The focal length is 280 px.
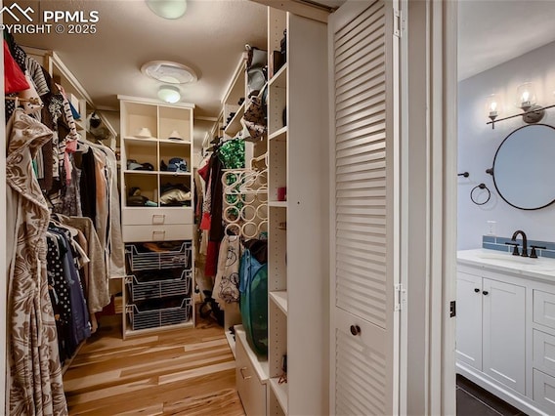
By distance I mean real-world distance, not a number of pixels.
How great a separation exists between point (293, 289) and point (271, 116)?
0.85 metres

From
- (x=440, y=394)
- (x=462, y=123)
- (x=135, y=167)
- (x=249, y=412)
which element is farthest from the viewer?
(x=135, y=167)

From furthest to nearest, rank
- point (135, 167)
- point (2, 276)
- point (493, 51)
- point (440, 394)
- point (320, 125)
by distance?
point (135, 167) → point (493, 51) → point (320, 125) → point (440, 394) → point (2, 276)

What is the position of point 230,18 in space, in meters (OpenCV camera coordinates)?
(-0.28, -1.15, 1.72)

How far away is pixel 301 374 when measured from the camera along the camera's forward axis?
3.88 ft

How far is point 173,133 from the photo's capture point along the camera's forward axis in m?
3.02

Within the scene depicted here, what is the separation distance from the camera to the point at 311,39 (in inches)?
46.7

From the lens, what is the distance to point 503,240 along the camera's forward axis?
2.16m

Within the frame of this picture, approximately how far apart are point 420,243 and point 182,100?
2870 mm

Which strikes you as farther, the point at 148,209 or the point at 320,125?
the point at 148,209

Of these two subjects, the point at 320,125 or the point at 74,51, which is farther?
the point at 74,51

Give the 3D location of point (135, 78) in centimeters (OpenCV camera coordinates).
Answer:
(-124, -114, 253)

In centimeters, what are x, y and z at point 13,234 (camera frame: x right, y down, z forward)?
(-96, 10, 107)

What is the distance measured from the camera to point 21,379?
1.07m

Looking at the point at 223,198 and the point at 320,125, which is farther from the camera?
the point at 223,198

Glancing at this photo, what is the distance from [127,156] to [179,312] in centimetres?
178

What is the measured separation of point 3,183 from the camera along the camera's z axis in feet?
2.49

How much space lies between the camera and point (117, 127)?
352 cm

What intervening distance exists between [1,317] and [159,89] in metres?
2.47

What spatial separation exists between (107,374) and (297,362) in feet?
6.00

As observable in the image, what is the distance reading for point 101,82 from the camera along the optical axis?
2596mm

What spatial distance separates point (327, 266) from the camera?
4.00 feet

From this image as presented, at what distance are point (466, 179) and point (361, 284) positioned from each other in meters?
2.09
